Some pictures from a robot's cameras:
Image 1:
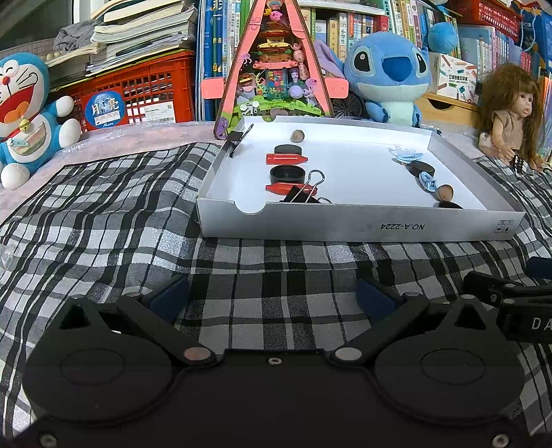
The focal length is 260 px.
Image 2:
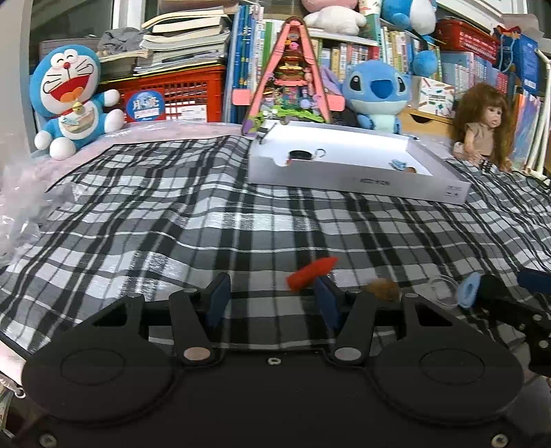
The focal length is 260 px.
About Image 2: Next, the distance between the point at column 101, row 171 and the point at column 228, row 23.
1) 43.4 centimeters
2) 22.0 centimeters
1) 43.4 centimeters
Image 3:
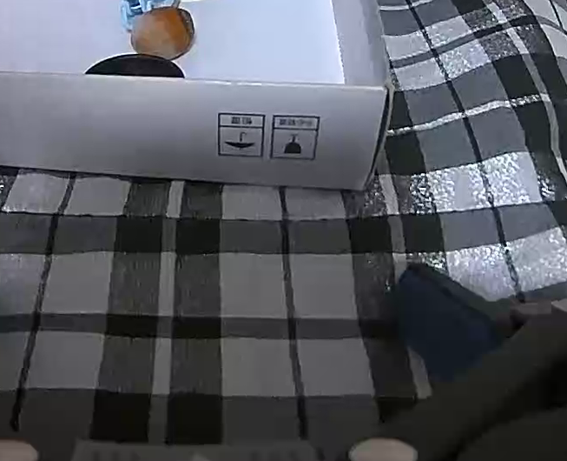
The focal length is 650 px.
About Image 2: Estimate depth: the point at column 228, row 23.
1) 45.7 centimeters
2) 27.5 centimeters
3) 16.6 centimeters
1) 45.7 centimeters
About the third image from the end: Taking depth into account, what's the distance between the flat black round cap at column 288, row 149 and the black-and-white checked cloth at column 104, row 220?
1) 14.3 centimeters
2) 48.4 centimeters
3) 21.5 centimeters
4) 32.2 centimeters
3) 21.5 centimeters
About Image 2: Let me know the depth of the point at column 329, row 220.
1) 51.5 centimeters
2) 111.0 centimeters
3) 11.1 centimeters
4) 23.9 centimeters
4) 23.9 centimeters
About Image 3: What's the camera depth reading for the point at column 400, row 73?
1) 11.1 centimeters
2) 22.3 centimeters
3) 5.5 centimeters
2) 22.3 centimeters
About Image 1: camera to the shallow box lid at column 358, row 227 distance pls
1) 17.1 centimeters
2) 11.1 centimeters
1) 17.1 centimeters
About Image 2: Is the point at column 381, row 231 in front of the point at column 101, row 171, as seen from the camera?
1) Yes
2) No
1) Yes
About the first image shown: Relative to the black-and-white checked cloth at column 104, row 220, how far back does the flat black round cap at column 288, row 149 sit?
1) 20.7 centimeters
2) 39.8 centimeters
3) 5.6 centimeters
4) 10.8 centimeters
4) 10.8 centimeters
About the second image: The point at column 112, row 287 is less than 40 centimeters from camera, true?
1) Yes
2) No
1) Yes
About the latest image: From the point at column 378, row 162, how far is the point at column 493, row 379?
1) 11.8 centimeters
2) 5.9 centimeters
1) 11.8 centimeters
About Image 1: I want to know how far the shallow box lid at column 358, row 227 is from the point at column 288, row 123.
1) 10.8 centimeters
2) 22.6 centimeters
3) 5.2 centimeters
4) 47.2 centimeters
2) 22.6 centimeters
